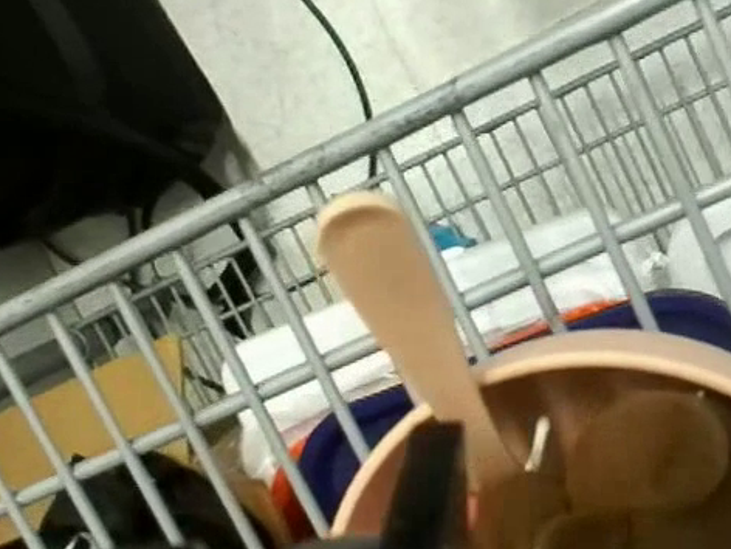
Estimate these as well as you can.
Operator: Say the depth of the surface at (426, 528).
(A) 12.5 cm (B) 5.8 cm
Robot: (A)
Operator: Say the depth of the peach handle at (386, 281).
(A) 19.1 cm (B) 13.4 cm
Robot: (A)
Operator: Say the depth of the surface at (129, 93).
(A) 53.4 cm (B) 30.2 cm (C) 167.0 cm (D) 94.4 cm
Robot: (D)
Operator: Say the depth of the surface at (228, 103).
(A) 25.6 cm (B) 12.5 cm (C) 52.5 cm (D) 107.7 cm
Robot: (D)
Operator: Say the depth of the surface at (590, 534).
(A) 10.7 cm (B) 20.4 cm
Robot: (B)
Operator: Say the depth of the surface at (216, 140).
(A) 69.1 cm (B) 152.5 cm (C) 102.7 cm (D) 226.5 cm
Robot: (C)
